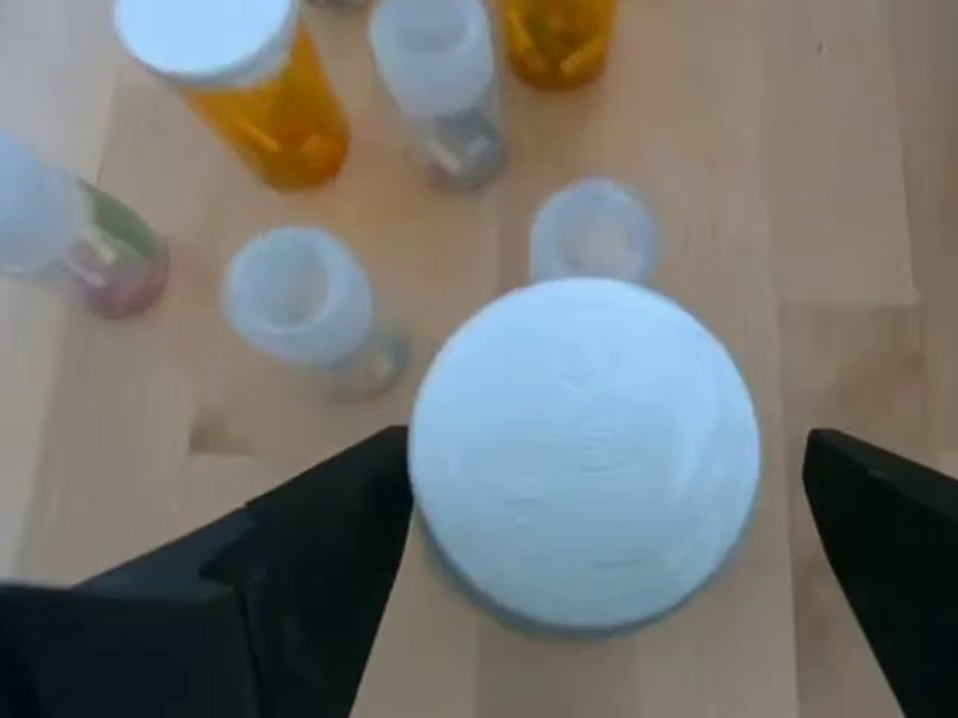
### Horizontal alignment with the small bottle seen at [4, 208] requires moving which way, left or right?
Left

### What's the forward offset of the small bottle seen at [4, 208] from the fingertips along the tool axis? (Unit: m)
0.067 m

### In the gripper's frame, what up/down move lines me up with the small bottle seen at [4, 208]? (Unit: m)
Up: 0.035 m

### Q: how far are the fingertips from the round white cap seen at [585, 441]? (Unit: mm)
25 mm

